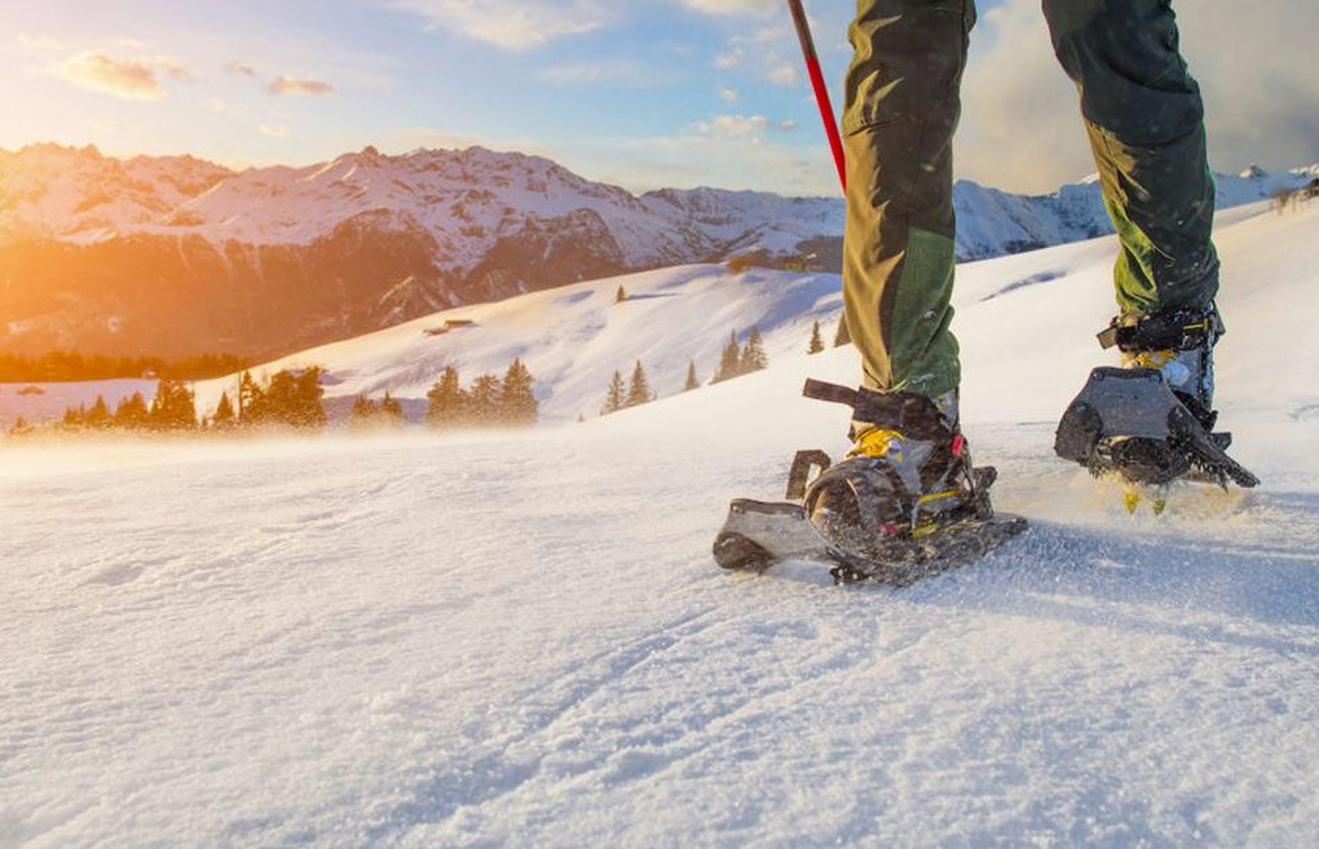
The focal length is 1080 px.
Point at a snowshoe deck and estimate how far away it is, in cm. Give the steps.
Location: (846, 566)
Endpoints: (716, 539), (1021, 531)
Span in the image = sqrt((1021 - 716)^2 + (539 - 531)^2) = 305 px
True span ≈ 40.5 cm
Distance from the camera = focal length * true span / span in the image = 1080 * 40.5 / 305 = 143.4 cm
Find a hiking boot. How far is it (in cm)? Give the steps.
Location: (896, 473)
Endpoints: (831, 539), (956, 394)
Span in the image = sqrt((956 - 831)^2 + (539 - 394)^2) = 191 px
True span ≈ 28.0 cm
Distance from the camera = focal length * true span / span in the image = 1080 * 28.0 / 191 = 158.3 cm
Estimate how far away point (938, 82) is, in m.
1.584
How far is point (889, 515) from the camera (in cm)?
147.7
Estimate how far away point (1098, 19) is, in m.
1.749
